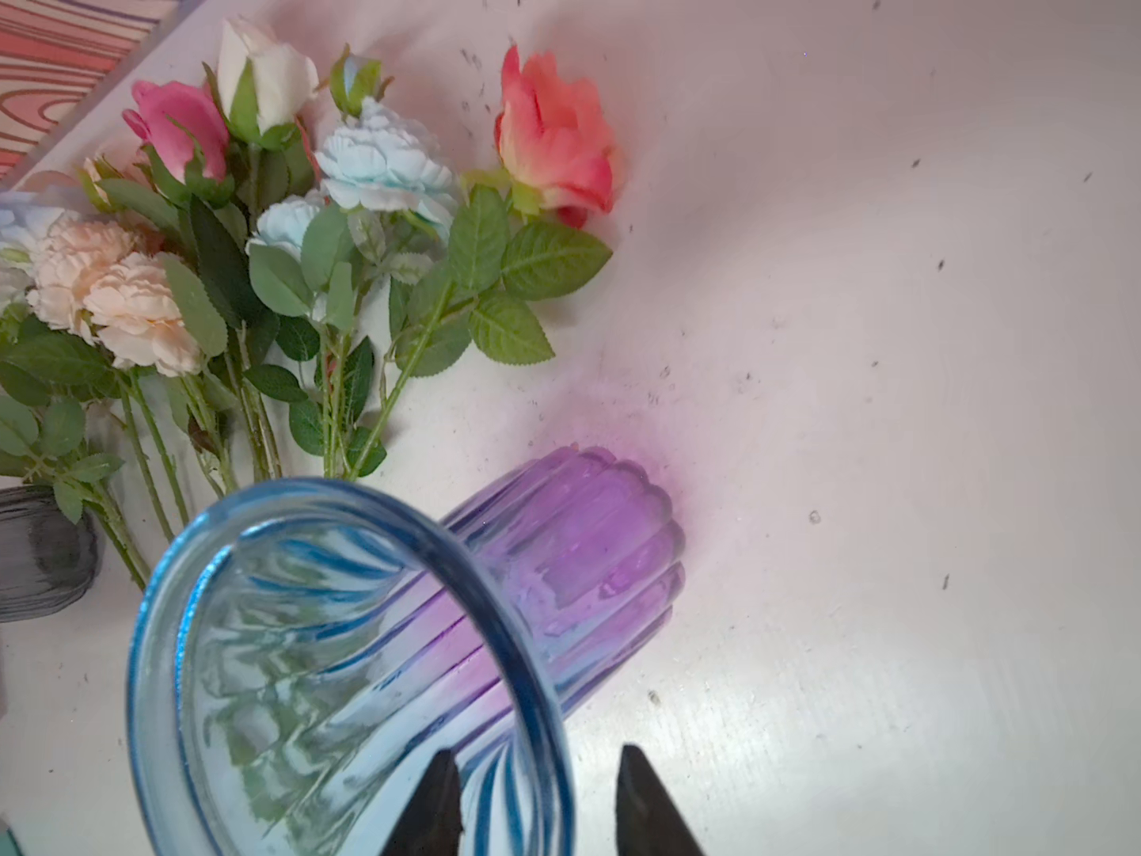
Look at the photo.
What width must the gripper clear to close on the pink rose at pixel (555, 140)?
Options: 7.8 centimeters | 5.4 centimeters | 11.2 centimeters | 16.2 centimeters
5.4 centimeters
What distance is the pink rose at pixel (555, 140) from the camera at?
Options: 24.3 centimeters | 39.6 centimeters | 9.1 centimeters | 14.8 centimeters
24.3 centimeters
